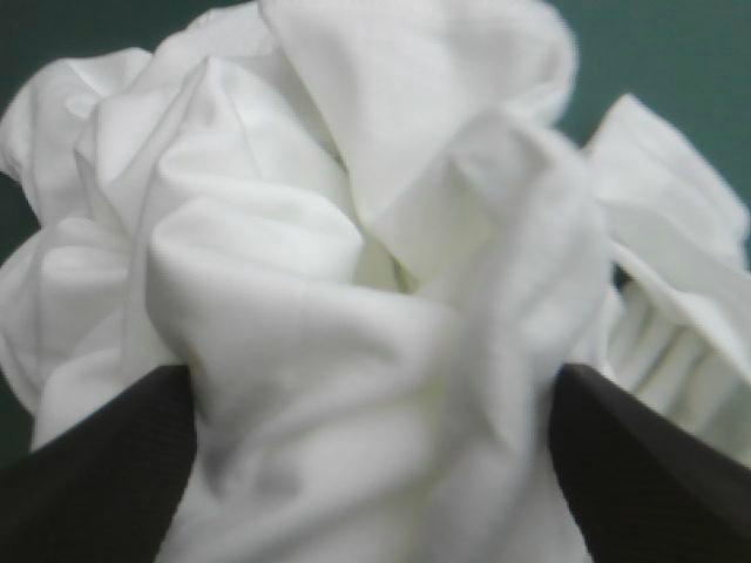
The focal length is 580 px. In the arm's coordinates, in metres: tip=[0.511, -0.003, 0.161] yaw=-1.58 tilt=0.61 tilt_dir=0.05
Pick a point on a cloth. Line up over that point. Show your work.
Cloth: pixel (204, 231)
Going straight down, the gripper lands at: (378, 404)
Gap right in the picture ≈ -0.032 m
Gap up in the picture ≈ 0.034 m
Picture right, in the arm's axes = (cos(yaw), sin(yaw)) = (cos(-1.58), sin(-1.58)) = (-0.009, -1.000)
Picture up, in the arm's axes = (-sin(yaw), cos(yaw)) = (1.000, -0.009)
Move = gap right × picture right + gap up × picture up = -0.032 × (-0.009, -1.000) + 0.034 × (1.000, -0.009) = (0.034, 0.032) m
Goal = tip + move = (0.511, -0.003) + (0.034, 0.032) = (0.545, 0.029) m
Distance to move = √(0.034² + 0.032²) = 0.047 m
Lined up to begin with (within 0.02 m)? 0.047 ≥ 0.02, so no
